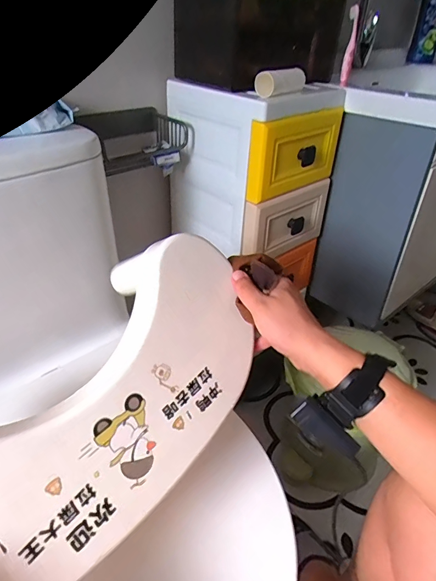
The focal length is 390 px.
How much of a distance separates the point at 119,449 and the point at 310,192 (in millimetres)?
658

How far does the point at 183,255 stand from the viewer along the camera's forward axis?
0.412 meters

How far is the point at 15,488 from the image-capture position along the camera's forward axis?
1.006 ft

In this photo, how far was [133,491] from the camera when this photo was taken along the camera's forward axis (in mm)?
357

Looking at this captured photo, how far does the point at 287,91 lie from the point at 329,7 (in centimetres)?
21.1

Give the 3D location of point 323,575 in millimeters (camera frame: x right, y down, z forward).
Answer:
(194, 522, 728)

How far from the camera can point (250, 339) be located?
45.7cm

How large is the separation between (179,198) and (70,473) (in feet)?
2.252

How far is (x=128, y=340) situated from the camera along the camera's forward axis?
38.9cm

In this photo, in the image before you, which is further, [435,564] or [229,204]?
[229,204]

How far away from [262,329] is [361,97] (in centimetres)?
56.2

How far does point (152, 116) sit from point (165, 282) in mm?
549

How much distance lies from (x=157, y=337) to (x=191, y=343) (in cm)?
4.2

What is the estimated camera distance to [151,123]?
0.811 meters

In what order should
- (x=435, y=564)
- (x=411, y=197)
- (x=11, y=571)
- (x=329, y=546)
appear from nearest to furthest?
(x=11, y=571) < (x=435, y=564) < (x=411, y=197) < (x=329, y=546)

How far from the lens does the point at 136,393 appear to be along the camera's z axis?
0.372 metres

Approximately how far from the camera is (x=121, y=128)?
819mm

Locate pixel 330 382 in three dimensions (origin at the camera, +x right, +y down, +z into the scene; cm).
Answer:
(10.9, 8.9, 37.8)

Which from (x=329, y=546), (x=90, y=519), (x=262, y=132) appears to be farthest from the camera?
(x=329, y=546)

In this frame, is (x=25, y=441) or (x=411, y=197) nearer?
(x=25, y=441)

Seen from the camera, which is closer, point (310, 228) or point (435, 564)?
point (435, 564)

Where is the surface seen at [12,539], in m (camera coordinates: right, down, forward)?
(-0.158, 0.192, 0.301)

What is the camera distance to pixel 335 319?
1.016 meters
